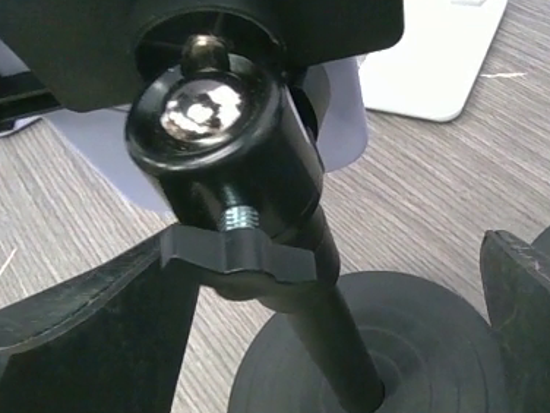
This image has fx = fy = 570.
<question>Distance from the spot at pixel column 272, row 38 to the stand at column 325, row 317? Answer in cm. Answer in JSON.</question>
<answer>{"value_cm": 8}</answer>
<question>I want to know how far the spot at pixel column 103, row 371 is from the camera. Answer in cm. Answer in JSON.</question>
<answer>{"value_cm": 10}</answer>
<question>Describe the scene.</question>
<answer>A black stand with a round base and a shiny ball joint rises toward the camera from a grey wood-grain surface. Dark gripper fingers show at the left and right edges, and pale flat objects lie behind the stand.</answer>
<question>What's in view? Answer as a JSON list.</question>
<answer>["black stand with a round base", "ball joint", "wing knob with a metal screw", "black gripper fingers", "white flat object", "pale lavender flat object", "grey wood-grain surface"]</answer>
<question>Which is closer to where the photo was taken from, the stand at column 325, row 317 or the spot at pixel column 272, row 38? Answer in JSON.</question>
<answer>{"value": "spot at pixel column 272, row 38"}</answer>
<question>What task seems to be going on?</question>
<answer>Reaching for or adjusting a black stand</answer>
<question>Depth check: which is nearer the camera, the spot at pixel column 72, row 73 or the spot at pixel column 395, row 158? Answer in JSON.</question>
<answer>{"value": "spot at pixel column 72, row 73"}</answer>
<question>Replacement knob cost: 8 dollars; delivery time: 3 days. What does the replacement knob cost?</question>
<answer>8 dollars</answer>
